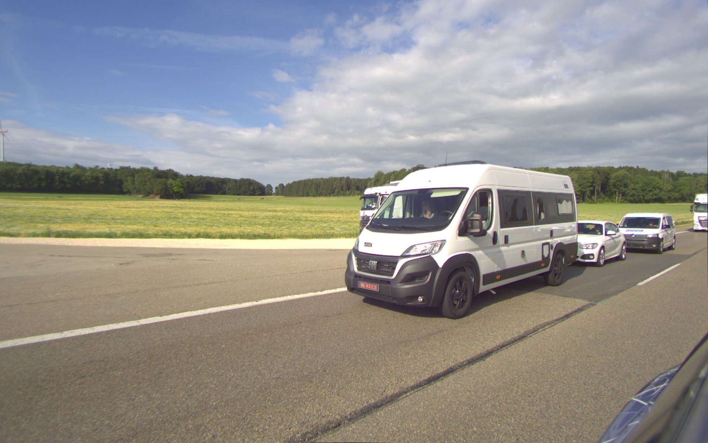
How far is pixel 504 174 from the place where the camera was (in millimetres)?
6594

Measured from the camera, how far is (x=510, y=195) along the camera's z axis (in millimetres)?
6782

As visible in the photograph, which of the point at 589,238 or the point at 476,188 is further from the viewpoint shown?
the point at 589,238

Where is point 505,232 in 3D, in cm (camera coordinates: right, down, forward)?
(271, 25, 638)

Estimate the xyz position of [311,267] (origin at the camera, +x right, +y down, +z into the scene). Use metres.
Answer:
(-1.09, 1.40, 10.55)

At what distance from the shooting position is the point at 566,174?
867cm

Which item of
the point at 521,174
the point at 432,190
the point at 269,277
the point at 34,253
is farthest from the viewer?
the point at 34,253

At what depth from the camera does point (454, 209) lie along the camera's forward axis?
570 cm

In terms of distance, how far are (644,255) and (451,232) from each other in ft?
44.4

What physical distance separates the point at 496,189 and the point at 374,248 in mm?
2392

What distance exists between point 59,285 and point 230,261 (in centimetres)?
486

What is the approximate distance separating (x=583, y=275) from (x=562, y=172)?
2770 millimetres

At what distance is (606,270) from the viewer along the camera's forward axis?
1024 cm

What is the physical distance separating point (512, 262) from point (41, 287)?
9.45m

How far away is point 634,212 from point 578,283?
1288cm

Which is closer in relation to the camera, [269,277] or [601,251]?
[269,277]

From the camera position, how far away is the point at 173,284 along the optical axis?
8.05m

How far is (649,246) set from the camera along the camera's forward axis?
15.6 m

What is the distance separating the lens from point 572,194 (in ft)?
28.4

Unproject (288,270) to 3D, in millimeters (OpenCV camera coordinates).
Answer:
(-1692, 1412, 10143)

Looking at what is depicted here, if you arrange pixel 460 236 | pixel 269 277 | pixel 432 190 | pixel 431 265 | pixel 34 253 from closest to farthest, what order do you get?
pixel 431 265 < pixel 460 236 < pixel 432 190 < pixel 269 277 < pixel 34 253

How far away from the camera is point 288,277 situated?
882 cm

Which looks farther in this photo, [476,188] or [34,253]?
[34,253]
